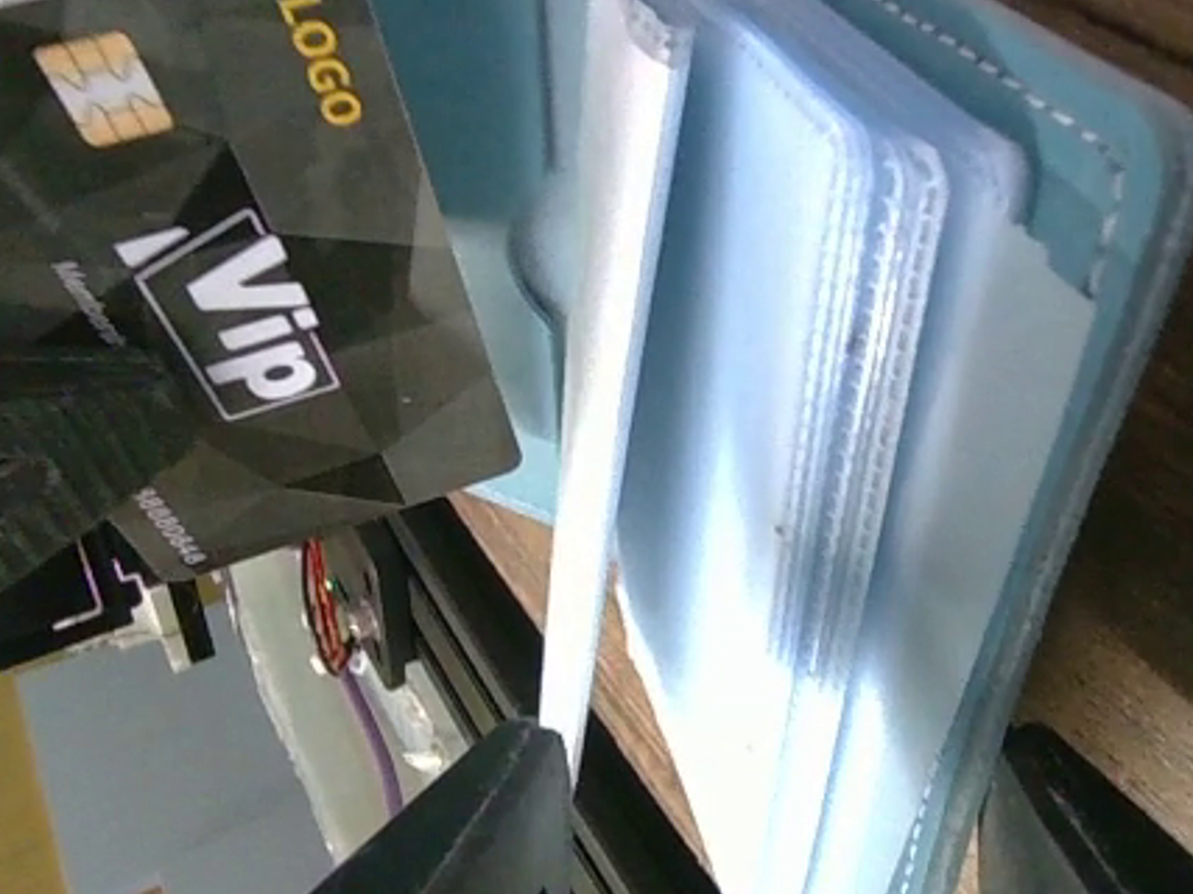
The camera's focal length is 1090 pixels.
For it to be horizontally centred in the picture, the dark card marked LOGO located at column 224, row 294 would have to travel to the right.
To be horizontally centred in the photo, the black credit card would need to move right.
